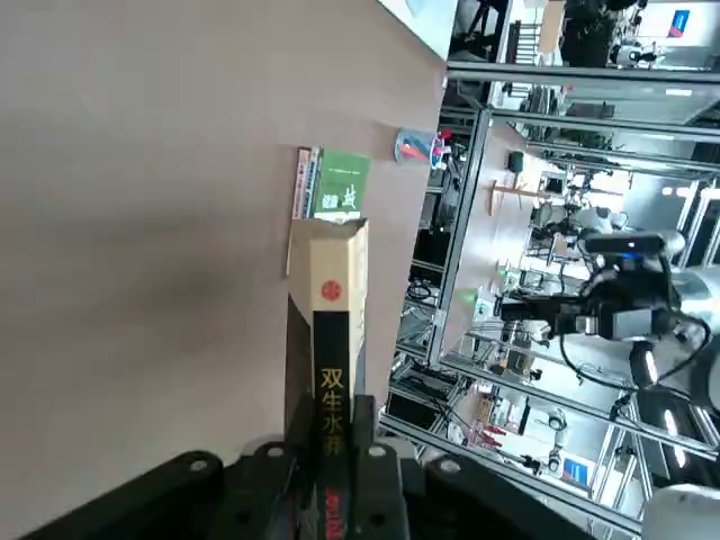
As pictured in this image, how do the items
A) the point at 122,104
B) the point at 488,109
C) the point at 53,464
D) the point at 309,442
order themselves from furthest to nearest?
the point at 488,109 > the point at 53,464 > the point at 122,104 > the point at 309,442

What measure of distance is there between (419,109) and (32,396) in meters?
1.047

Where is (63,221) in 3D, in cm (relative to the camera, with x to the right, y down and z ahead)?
(-30.6, -5.7, 44.3)

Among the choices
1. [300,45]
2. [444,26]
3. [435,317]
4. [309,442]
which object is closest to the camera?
[309,442]

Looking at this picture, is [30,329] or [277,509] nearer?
[277,509]

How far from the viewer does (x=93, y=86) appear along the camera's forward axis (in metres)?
0.437

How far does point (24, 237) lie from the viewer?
1.365ft

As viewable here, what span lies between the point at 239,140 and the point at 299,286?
0.552 metres

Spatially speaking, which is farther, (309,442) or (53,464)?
(53,464)

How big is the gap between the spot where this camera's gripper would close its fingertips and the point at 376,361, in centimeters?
122.9

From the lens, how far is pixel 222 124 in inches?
23.44

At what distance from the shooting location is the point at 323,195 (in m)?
0.784

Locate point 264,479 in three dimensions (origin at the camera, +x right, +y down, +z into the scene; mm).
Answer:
(-22, 45, 97)

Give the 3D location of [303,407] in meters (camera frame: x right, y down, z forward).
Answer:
(-0.018, 0.041, 0.136)

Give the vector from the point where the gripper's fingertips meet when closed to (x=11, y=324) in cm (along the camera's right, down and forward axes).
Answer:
(-33.6, -0.3, 26.9)

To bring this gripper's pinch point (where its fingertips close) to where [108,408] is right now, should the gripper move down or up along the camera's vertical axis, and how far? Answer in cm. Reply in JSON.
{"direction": "down", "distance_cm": 11.7}

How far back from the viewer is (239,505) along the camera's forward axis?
3.22 inches

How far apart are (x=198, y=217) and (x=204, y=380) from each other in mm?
264

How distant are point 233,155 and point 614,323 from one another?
1.779 feet

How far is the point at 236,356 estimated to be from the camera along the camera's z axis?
74.8 cm

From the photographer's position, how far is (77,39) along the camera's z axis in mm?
414

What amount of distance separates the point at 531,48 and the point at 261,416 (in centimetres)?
199.0

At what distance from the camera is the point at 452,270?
6.728 ft

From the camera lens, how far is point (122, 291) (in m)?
0.523

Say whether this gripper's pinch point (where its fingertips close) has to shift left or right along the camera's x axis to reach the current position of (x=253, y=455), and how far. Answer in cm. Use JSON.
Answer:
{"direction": "left", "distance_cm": 1.9}

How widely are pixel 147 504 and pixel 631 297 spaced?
53.5cm

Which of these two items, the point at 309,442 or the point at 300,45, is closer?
the point at 309,442
